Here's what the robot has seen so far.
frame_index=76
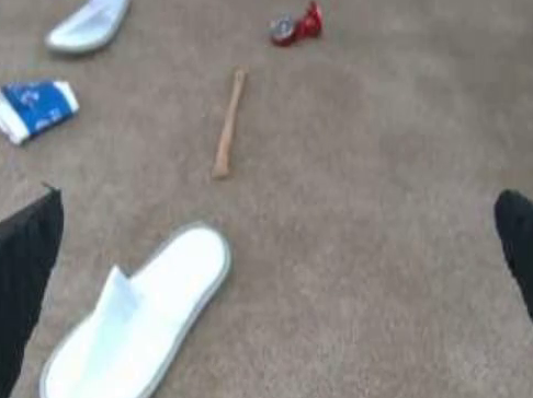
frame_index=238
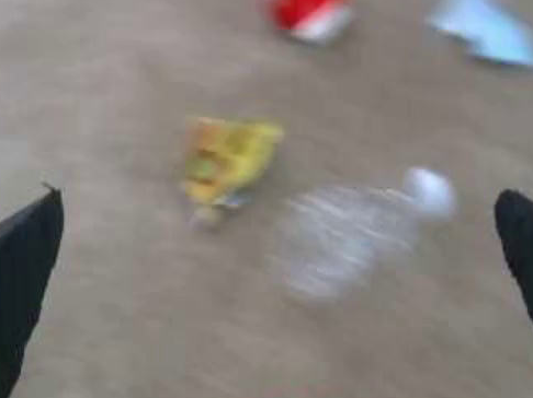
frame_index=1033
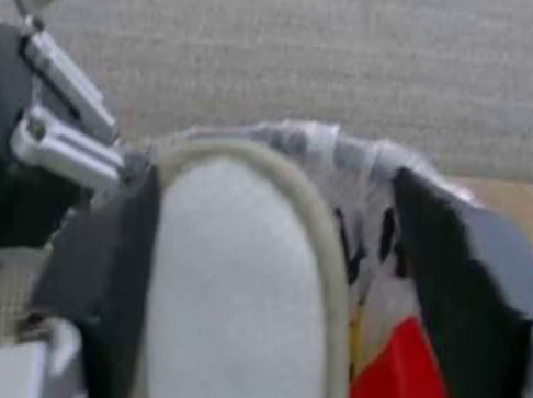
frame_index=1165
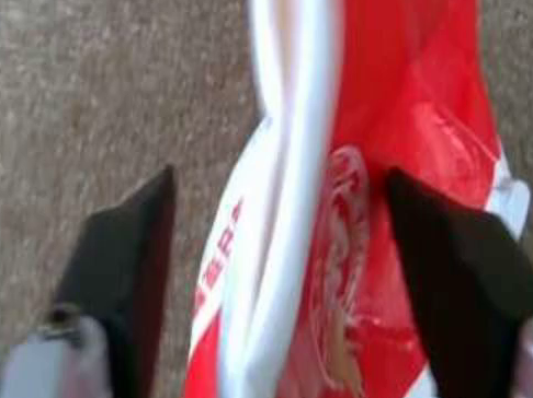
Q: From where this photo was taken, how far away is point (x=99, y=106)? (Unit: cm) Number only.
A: 15.6
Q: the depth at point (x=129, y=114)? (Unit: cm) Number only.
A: 15.4
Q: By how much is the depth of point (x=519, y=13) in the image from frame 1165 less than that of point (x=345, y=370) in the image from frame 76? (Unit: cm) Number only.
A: 43.7
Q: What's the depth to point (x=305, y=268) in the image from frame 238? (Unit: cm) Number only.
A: 44.2
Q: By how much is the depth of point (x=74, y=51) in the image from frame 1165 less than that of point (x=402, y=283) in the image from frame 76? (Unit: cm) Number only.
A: 51.7
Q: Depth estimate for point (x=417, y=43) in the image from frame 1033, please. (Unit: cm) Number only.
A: 101.6
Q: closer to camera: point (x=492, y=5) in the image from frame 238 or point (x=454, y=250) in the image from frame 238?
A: point (x=454, y=250) in the image from frame 238
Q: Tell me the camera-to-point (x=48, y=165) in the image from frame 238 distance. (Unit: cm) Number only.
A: 47.2
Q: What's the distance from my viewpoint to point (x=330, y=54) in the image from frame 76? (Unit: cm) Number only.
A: 106.0
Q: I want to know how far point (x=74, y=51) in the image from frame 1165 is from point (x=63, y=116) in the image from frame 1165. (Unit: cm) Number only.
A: 1.6
